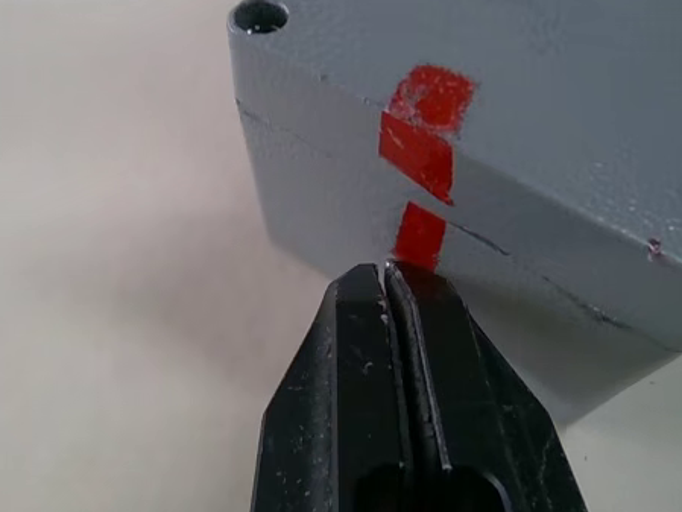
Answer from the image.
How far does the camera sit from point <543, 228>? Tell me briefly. 0.071 m from the camera.
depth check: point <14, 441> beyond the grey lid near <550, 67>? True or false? true
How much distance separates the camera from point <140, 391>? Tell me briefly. Roughly 0.111 m.
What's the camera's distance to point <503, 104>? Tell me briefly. About 0.073 m from the camera.
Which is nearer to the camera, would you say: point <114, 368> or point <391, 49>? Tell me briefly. Should be point <391, 49>.
